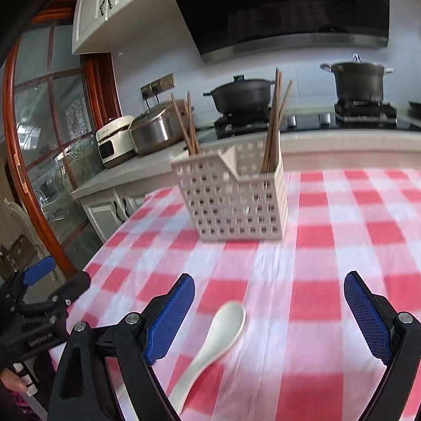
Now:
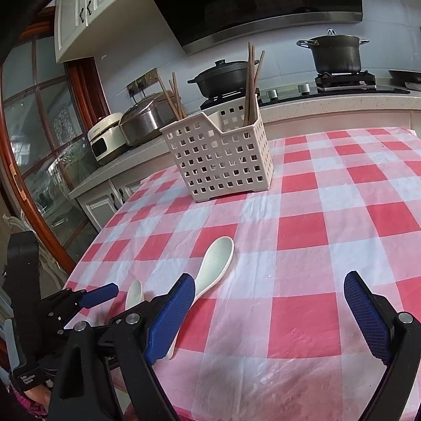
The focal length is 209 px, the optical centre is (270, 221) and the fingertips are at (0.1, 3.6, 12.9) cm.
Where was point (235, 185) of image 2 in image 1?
[247, 233]
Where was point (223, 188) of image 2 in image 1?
[234, 233]
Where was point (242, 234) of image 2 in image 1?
[253, 294]
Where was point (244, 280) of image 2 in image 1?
[254, 350]
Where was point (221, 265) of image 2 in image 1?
[230, 335]
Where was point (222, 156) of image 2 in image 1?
[236, 202]
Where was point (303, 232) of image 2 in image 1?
[317, 302]
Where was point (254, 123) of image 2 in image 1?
[275, 172]
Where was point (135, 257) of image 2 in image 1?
[136, 295]
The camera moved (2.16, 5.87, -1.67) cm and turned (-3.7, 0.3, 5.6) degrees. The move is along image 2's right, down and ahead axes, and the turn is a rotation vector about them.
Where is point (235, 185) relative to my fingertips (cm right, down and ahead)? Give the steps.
Match in image 1: (247, 233)
Lens distortion: small
Without the rotation = (247, 233) rotated by (3.7, -0.3, -5.6) degrees = (247, 222)
Shift in y = 222 − 185 = 37 px
Pixels from centre = 222 − 221 = 1 px
Depth = (focal length × move down − pixels from centre × move ahead) / shift = (209 × 5.87 − 1 × (-1.67)) / 37 = (1226.83 − (-1.67)) / 37 = 1228.5 / 37 = 33.2 cm
Right of the camera ≈ -5.8 cm
Down from the camera ≈ -5.7 cm
From the fingertips = (right, down, depth) − fingertips = (-5.8, -5.7, 33.2) − (0.1, 3.6, 12.9) = (-5.9, -9.3, 20.3) cm
Is that point where the fingertips would close? no
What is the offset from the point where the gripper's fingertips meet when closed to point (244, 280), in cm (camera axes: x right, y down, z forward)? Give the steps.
Match in image 1: (254, 350)
Lens distortion: too large to triangulate
Estimated depth ≈ 20.3 cm
Right of the camera ≈ -2.6 cm
Down from the camera ≈ 6.0 cm
From the fingertips = (right, down, depth) − fingertips = (-2.6, 6.0, 20.3) − (0.1, 3.6, 12.9) = (-2.7, 2.4, 7.4) cm
Is that point where the fingertips would close? no
